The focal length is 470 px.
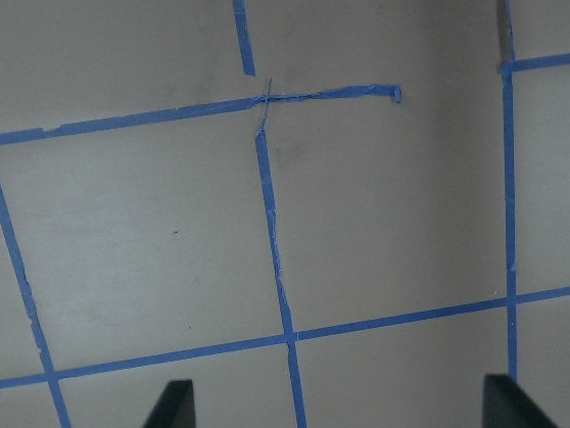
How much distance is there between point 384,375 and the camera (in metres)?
0.512

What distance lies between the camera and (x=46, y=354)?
48.9 centimetres

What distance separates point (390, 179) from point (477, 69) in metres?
0.129

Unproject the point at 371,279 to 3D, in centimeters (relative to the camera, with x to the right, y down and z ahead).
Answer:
(8.9, 6.7, 48.3)

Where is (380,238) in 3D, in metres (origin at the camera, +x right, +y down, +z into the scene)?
(0.096, 0.025, 0.472)

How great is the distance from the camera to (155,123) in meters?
0.435

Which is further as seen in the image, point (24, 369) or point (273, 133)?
point (24, 369)

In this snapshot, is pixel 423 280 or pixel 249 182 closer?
pixel 249 182

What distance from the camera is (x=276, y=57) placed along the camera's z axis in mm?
425

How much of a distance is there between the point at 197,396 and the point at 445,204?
0.329 metres

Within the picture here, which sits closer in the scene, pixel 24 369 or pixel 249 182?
pixel 249 182

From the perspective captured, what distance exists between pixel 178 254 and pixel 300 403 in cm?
21.3

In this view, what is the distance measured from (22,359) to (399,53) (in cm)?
47.7

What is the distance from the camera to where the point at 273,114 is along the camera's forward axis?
0.438 metres

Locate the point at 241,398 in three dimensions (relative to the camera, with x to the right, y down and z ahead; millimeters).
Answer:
(-47, 199, 511)

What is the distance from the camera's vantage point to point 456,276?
48.6 cm

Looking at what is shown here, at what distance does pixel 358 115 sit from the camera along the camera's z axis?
44.1 centimetres

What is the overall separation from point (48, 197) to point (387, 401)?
408 mm

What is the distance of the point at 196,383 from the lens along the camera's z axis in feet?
1.655

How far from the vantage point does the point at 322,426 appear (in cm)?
52.5

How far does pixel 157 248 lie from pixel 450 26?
34.6cm
